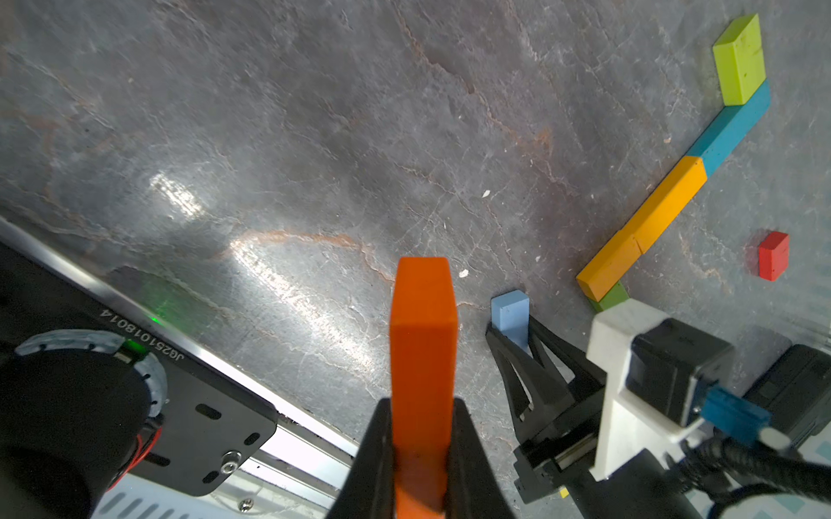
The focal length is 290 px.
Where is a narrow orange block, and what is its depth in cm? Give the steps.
Location: (619, 254)
Opposite edges: (584, 292), (634, 237)
Span in pixels = sqrt((634 - 584)^2 + (292 - 237)^2) = 74 px
Actual span ≈ 6.5 cm
Depth = focal length * actual span / span in pixels = 290 * 6.5 / 74 = 25.5 cm
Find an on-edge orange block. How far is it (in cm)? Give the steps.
Location: (425, 318)
Opposite edges: (391, 388), (453, 388)
Span in pixels = 453 - 391 = 62 px
Actual span ≈ 1.4 cm
Depth = focal length * actual span / span in pixels = 290 * 1.4 / 62 = 6.5 cm
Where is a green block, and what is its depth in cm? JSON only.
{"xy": [737, 49], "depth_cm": 23.7}
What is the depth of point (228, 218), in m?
0.16
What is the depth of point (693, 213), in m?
0.31
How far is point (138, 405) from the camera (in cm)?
14.5
